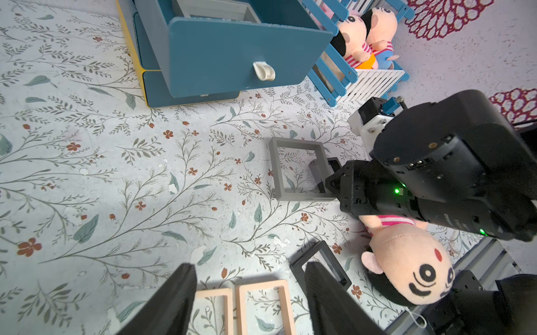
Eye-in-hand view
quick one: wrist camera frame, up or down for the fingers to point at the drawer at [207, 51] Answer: up
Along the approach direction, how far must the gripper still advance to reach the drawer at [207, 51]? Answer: around 12 cm
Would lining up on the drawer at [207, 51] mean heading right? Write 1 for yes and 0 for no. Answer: 0
